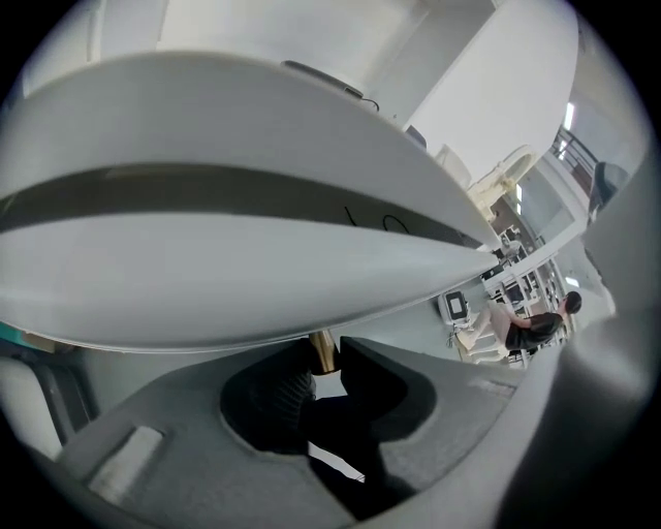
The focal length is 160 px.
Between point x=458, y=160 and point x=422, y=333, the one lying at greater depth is point x=422, y=333.
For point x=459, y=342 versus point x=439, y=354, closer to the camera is point x=439, y=354.
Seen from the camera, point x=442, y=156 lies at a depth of 63.5 centimetres.
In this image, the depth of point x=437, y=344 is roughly 103.7 centimetres.
